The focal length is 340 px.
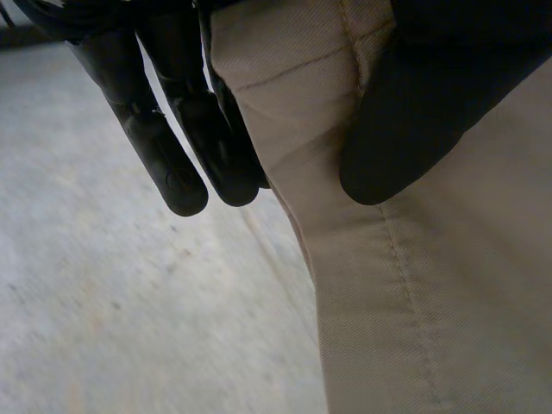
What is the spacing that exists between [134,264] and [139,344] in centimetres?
14.9

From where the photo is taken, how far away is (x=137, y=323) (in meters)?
0.54

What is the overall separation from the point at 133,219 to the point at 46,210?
0.606 feet

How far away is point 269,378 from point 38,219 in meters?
0.55

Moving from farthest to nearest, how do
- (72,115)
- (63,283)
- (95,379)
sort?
(72,115) → (63,283) → (95,379)

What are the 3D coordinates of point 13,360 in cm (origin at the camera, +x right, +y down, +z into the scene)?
(-39.0, 22.4, 49.7)

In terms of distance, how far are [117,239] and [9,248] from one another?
0.20 m

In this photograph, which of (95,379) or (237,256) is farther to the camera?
(237,256)

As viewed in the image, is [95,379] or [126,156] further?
[126,156]

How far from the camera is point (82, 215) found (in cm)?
67.6

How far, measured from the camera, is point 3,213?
2.216 ft

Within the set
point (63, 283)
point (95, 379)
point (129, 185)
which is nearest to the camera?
point (95, 379)

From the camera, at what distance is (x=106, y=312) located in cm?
54.8

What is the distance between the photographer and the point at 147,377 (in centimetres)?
48.6

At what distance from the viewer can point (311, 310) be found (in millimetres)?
559

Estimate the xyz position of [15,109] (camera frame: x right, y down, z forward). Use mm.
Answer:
(-702, -270, 903)

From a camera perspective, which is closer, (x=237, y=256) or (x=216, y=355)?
(x=216, y=355)

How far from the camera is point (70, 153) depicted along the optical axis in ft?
2.61

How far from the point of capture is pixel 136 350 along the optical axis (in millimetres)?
510

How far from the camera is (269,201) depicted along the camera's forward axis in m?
0.71

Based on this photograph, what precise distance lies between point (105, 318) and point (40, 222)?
27.1cm

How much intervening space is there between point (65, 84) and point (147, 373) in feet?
2.97

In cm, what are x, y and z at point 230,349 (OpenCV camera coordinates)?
(-7.0, 21.3, 51.4)
